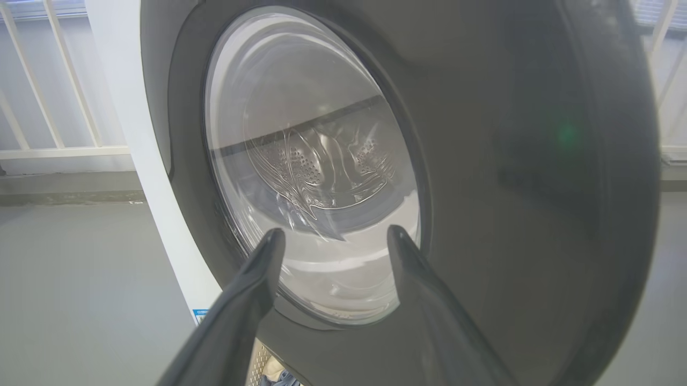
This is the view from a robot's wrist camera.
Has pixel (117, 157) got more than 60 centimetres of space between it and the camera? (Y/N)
Y
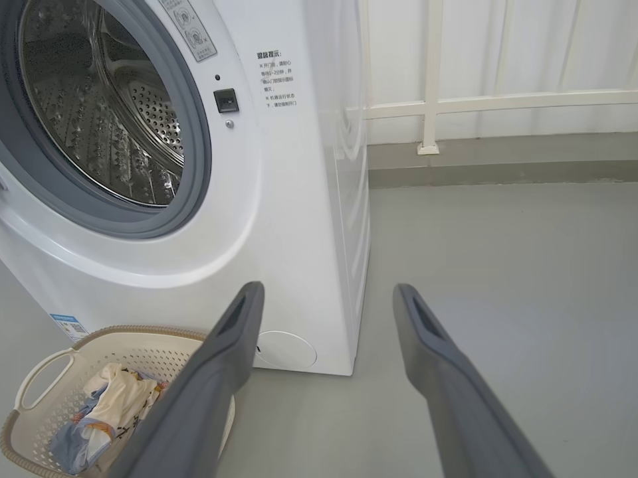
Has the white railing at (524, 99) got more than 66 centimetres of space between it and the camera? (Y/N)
Y
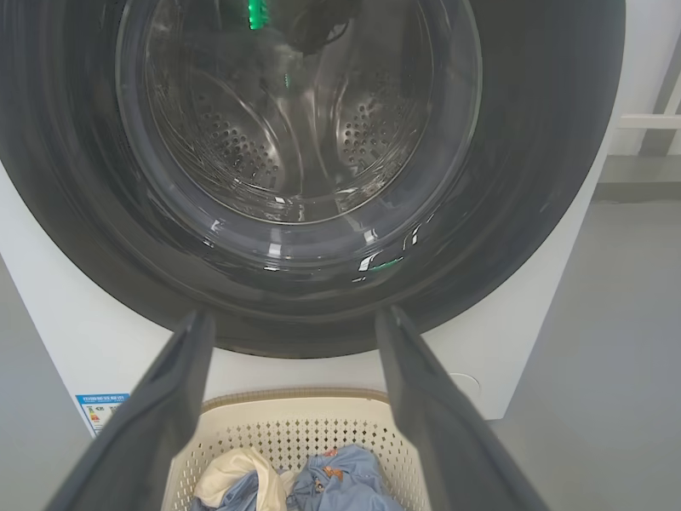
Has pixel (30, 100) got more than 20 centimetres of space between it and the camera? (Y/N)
Y
